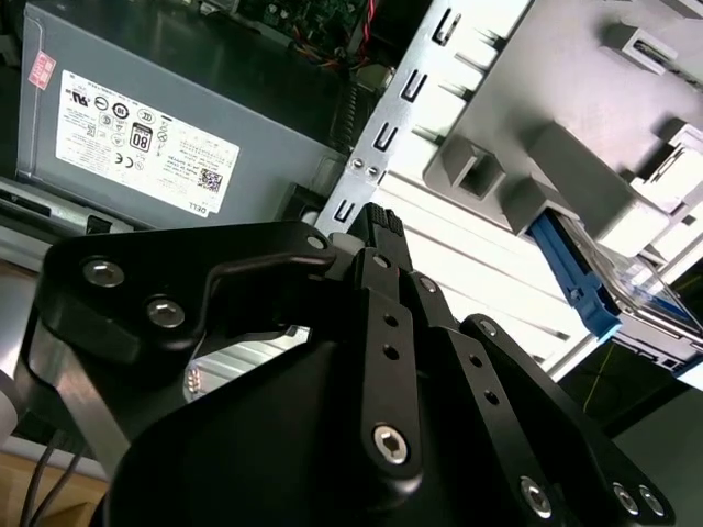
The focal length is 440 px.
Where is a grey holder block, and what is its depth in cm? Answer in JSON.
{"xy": [623, 37], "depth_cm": 28.0}
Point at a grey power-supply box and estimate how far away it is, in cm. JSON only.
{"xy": [167, 118], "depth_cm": 18.8}
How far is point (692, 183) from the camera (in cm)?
33.8
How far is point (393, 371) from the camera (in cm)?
8.0
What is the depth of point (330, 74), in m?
0.299
